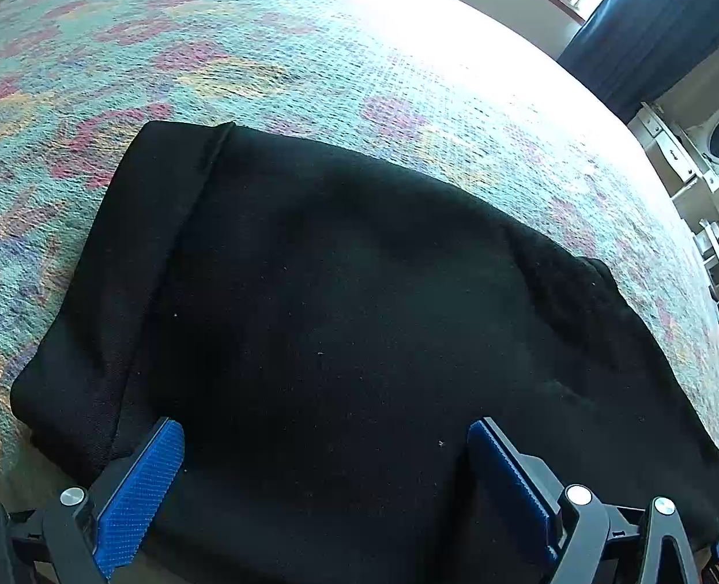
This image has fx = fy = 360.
How far does the camera sit from the spot at (x=123, y=228), in cm?
11.3 centimeters.

How far does the camera sit from the spot at (x=573, y=319), in cm?
16.8 centimeters.

How far does the camera sit from the spot at (x=34, y=346), in cm?
9.3 centimeters.

How far does the camera sit from the spot at (x=139, y=191), in cm?
11.9 centimeters.

How far does the camera sit from the spot at (x=485, y=402), in cm?
13.2 centimeters.

How far does the camera sit from the spot at (x=253, y=444), in cm?
10.3 centimeters.

